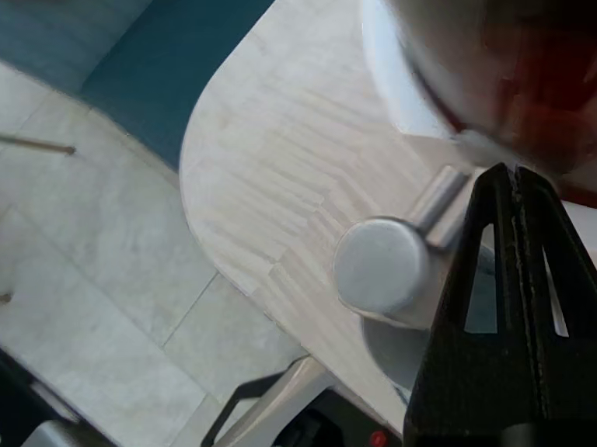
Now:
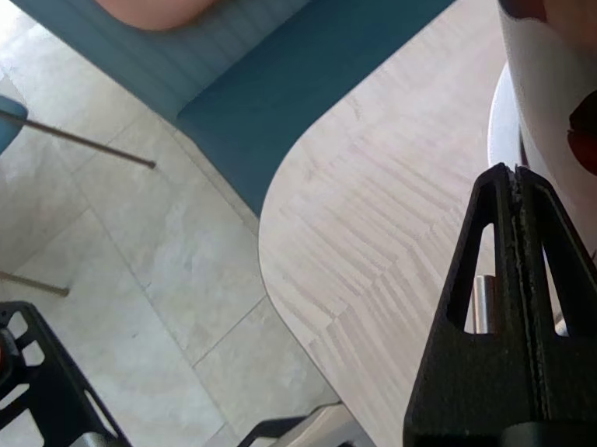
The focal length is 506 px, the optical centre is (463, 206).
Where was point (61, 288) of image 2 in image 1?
[1, 294]
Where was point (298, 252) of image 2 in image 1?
[225, 203]
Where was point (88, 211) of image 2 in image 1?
[11, 210]
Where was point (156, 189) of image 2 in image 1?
[82, 176]
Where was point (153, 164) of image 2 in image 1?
[72, 150]
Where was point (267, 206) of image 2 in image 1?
[185, 161]
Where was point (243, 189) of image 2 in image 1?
[169, 157]
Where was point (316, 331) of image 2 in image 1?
[259, 279]
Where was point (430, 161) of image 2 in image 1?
[347, 87]
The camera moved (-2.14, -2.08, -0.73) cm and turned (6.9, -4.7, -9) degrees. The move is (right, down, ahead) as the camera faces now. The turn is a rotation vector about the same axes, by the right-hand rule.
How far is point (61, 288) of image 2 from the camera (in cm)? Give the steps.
Match in image 1: (1, 294)
Lens distortion: small
Without the rotation = (1, 294) rotated by (-6.9, 4.7, 9) degrees = (52, 282)
Parallax in x = 52 - 61 = -9 px, too small to triangulate
Depth by eye ≈ 158.4 cm
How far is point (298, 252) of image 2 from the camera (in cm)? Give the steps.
Match in image 1: (225, 203)
Lens distortion: small
Without the rotation = (225, 203) rotated by (-6.9, 4.7, 9) degrees = (272, 230)
Parallax in x = 272 - 298 = -26 px
Pixels from centre = 272 - 463 = -191 px
Depth = (focal length · move right - pixels from centre · move ahead) / parallax = (506 · (-2.14) - (-191) · (-0.73)) / (-26) = (-1082.84 - 139.43) / (-26) = -1222.27 / (-26) = 47.0 cm
